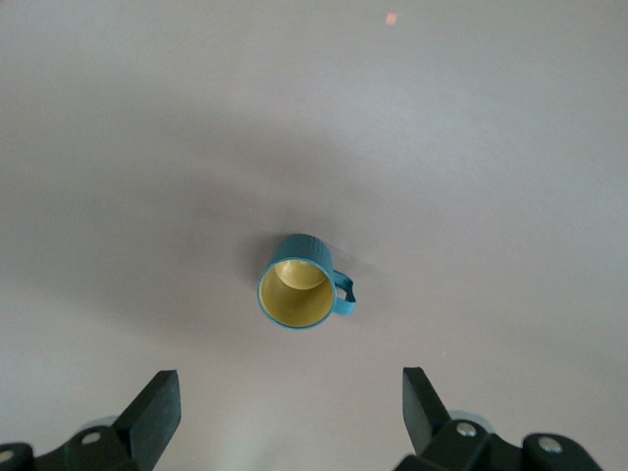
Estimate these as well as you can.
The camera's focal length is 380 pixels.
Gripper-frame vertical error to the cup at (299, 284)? 3.6 cm down
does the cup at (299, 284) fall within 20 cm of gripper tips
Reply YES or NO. NO
